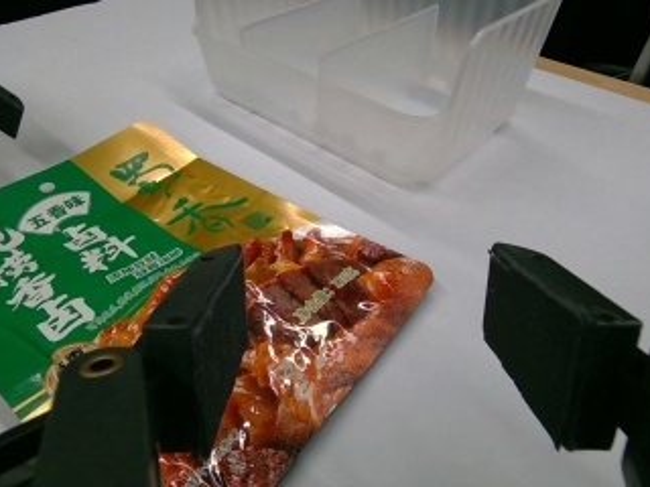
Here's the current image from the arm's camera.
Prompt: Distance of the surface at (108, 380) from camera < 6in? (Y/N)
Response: Y

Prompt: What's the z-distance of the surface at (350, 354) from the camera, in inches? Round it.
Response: About 7in.

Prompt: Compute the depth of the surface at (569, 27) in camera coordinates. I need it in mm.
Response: 1620mm from the camera.

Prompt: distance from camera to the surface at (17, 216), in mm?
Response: The camera is 241mm from the surface at (17, 216).

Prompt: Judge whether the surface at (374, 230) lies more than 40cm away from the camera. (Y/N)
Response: N

